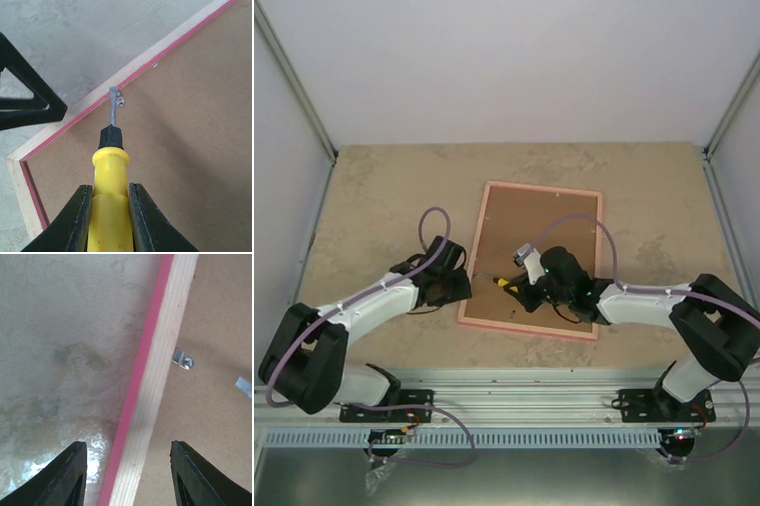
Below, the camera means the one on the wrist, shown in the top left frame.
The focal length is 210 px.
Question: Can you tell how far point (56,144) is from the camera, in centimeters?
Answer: I'd estimate 20.4 cm.

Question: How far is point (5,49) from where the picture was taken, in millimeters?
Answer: 116 mm from the camera.

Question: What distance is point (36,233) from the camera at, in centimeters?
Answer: I'd say 16.7 cm.

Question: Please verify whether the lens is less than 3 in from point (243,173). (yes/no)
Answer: no

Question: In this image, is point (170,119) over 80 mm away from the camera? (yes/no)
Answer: yes

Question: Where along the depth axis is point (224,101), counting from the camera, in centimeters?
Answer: Depth: 17.2 cm.

